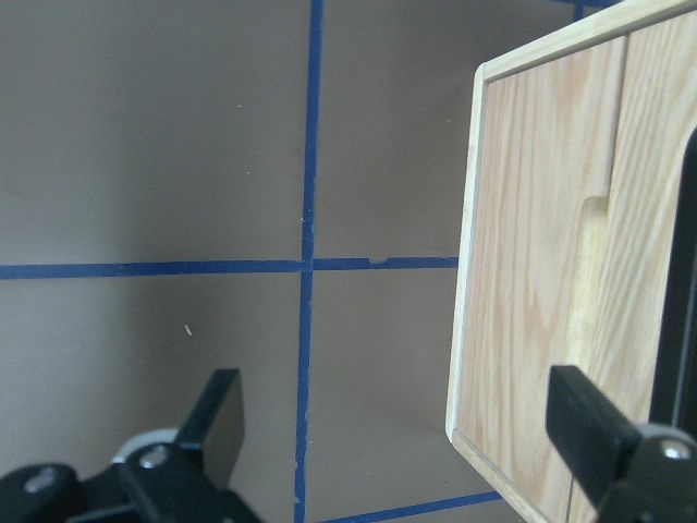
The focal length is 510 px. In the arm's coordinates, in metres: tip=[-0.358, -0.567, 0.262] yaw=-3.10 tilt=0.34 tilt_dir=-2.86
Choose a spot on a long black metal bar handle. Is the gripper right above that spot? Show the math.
Long black metal bar handle: pixel (673, 398)
Going straight down, the gripper lands at: (274, 272)
Gap right in the image ≈ 0.130 m
Gap up in the image ≈ -0.027 m
Image right, in the arm's axes = (cos(yaw), sin(yaw)) = (cos(-3.10), sin(-3.10)) = (-0.999, -0.042)
Image up, in the arm's axes = (-sin(yaw), cos(yaw)) = (0.042, -0.999)
Move = gap right × image right + gap up × image up = 0.130 × (-0.999, -0.042) + (-0.027) × (0.042, -0.999) = (-0.131, 0.022) m
Target = tip + move = (-0.358, -0.567) + (-0.131, 0.022) = (-0.489, -0.545) m
Distance to move = √((-0.131)² + 0.022²) = 0.133 m
Lined up (within 0.02 m)? 0.133 ≥ 0.02, so no
